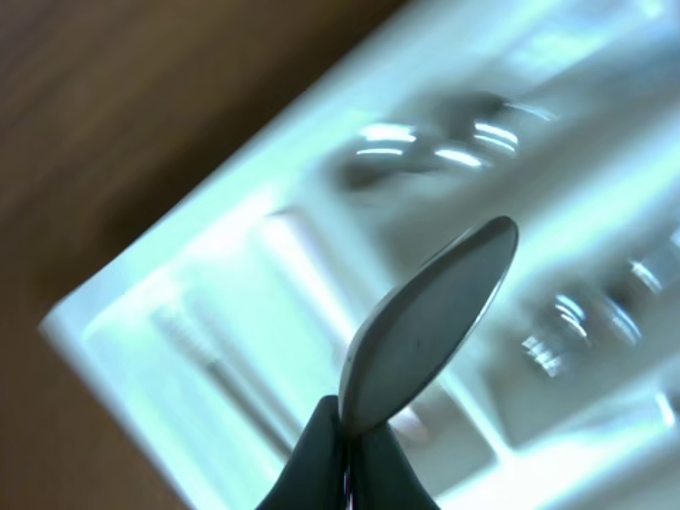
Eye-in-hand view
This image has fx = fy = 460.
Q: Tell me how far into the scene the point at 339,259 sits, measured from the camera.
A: 29.1 cm
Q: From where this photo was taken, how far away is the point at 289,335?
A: 30.5 cm
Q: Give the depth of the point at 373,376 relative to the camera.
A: 8.3 cm
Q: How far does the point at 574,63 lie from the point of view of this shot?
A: 24.9 cm
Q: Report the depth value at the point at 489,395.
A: 28.8 cm
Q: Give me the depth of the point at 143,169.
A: 30.8 cm
